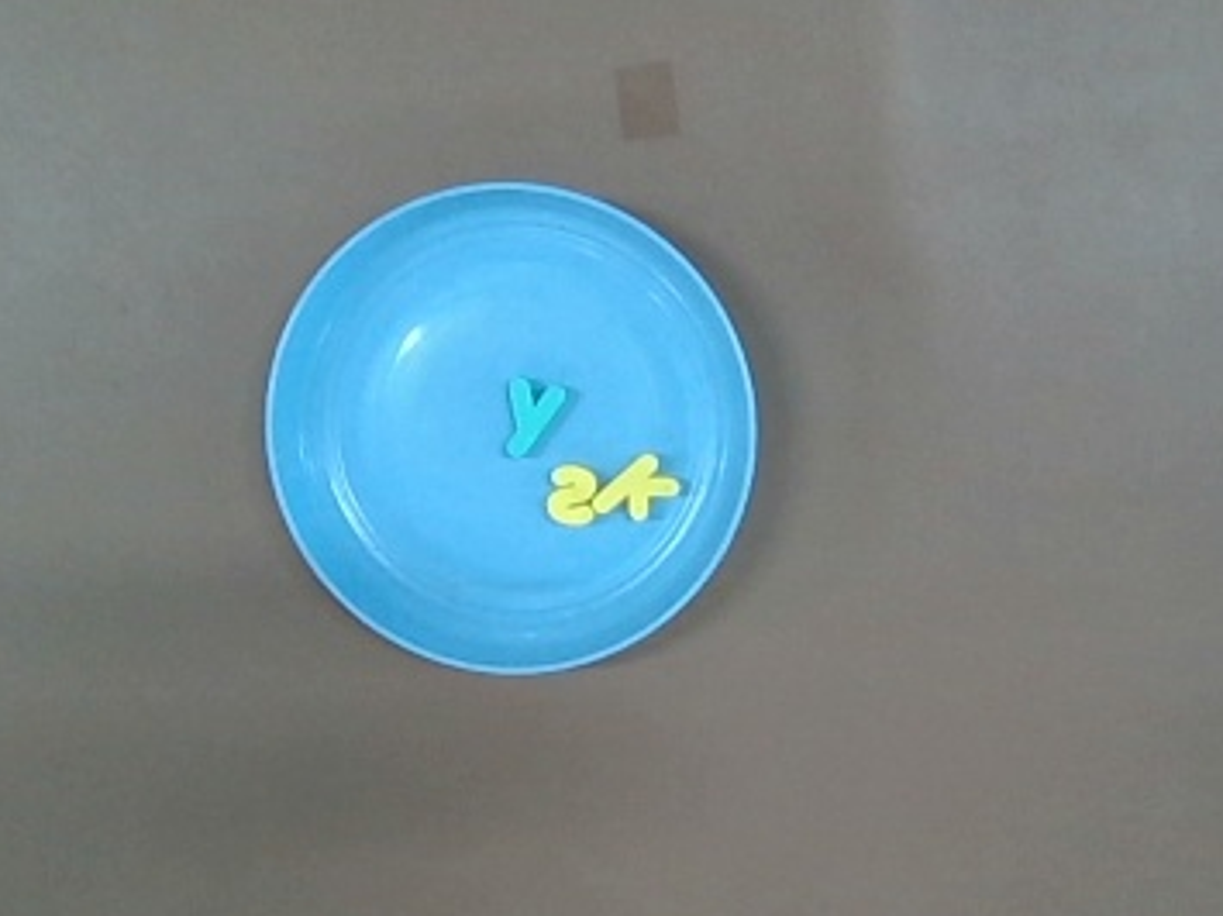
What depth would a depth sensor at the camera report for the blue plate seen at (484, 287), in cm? 54.9
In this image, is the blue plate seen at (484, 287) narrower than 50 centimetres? Yes
